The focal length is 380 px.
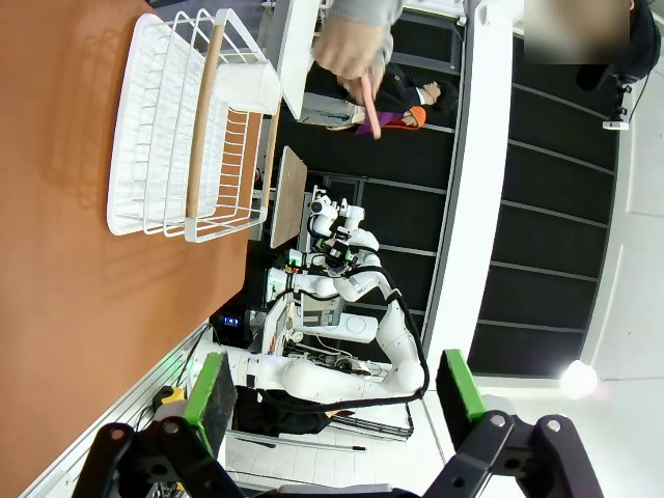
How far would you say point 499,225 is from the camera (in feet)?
12.319

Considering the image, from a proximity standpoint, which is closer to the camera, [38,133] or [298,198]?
[38,133]

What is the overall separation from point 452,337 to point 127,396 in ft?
12.347

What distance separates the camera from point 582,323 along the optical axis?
12.646 ft

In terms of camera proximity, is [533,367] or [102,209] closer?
[102,209]

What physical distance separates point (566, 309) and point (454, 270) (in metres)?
1.593

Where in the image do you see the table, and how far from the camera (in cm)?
(61,270), 35.3 cm

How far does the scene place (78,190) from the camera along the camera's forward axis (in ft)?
1.203

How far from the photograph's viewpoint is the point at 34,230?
30.0cm

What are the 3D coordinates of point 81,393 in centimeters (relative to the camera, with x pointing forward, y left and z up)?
(39.3, 32.8, -18.3)

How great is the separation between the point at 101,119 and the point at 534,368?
4.819m

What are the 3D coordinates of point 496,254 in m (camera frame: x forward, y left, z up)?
(3.814, -1.783, -0.001)

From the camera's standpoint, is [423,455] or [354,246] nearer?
[354,246]

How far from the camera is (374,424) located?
313.7cm

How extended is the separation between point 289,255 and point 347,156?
1.741 meters

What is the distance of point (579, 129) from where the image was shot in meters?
3.491

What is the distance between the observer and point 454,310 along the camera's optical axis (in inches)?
152.26

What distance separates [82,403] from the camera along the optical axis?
395 millimetres
